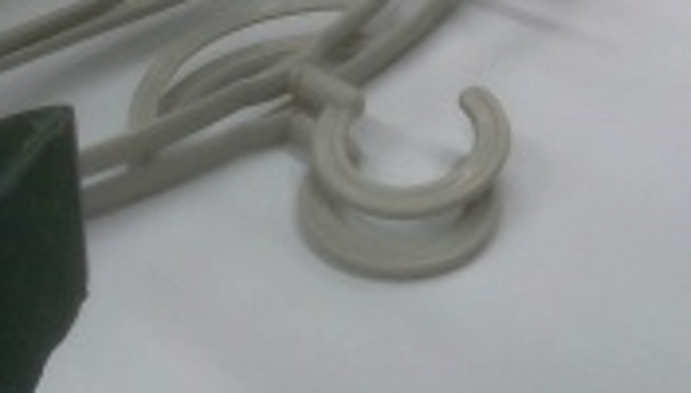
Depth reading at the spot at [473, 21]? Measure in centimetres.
36.9 centimeters
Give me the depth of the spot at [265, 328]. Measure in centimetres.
25.0 centimeters
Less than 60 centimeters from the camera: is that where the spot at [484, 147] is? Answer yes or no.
Yes
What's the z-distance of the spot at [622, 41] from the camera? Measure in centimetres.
35.3 centimeters
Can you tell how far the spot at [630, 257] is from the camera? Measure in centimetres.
26.5 centimeters
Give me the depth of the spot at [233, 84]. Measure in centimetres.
32.2 centimeters
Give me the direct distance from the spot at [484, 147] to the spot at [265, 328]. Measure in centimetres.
9.3 centimeters
